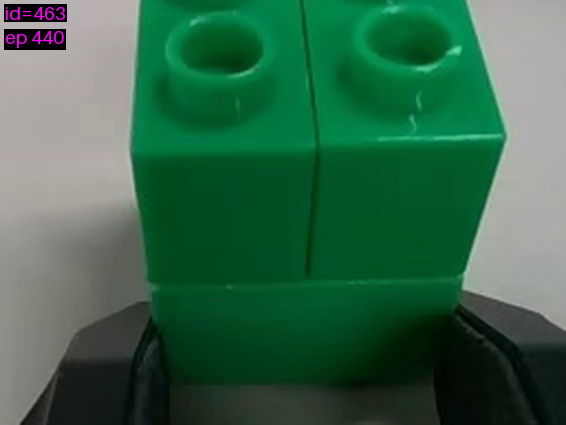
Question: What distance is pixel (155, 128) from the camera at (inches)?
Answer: 3.1 inches

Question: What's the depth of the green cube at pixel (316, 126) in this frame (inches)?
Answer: 3.1 inches

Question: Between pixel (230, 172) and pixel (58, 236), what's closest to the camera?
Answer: pixel (230, 172)

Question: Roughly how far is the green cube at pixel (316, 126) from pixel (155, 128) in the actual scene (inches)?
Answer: 0.6 inches

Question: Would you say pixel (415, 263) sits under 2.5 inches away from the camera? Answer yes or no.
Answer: no

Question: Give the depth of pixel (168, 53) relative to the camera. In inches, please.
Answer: 3.1 inches

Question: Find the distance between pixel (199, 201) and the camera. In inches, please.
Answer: 3.2 inches

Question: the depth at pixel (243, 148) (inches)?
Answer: 3.0 inches

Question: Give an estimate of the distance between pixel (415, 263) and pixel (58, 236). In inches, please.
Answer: 1.7 inches

